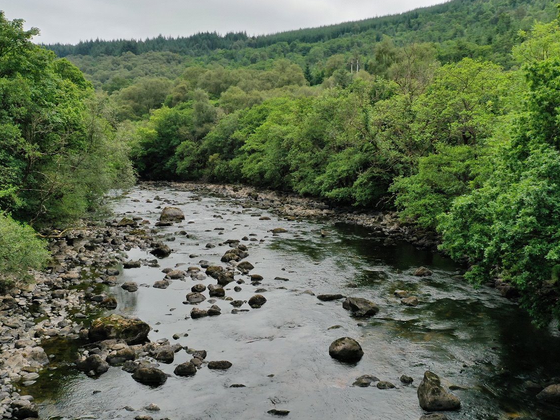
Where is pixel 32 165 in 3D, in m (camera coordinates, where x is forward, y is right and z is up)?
(30.65, -17.24, 3.10)

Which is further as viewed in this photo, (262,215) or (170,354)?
(262,215)

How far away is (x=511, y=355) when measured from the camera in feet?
56.7

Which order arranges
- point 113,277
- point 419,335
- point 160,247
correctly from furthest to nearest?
1. point 160,247
2. point 113,277
3. point 419,335

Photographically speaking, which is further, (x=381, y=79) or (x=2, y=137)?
(x=381, y=79)

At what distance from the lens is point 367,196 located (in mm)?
48488

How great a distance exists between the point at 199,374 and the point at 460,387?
31.4ft

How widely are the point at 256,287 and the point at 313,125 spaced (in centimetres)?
3890

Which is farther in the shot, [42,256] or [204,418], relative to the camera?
[42,256]

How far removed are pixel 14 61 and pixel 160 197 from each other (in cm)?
3946

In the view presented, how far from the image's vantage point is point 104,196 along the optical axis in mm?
40457

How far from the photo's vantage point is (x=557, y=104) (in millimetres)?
16291

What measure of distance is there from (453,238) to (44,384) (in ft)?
63.5

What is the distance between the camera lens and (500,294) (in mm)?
23906

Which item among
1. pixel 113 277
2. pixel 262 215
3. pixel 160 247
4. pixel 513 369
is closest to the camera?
pixel 513 369

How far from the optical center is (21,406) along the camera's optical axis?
44.5 ft

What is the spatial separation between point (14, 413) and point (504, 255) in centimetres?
1779

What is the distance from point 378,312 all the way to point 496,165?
30.7 feet

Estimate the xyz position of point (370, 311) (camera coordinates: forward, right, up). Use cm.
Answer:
(2169, 462, -518)

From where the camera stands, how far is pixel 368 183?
159ft

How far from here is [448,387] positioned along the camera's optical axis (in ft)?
49.1

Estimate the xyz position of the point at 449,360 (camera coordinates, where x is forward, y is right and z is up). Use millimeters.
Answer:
(17011, 6830, -6052)

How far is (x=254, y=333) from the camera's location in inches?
789
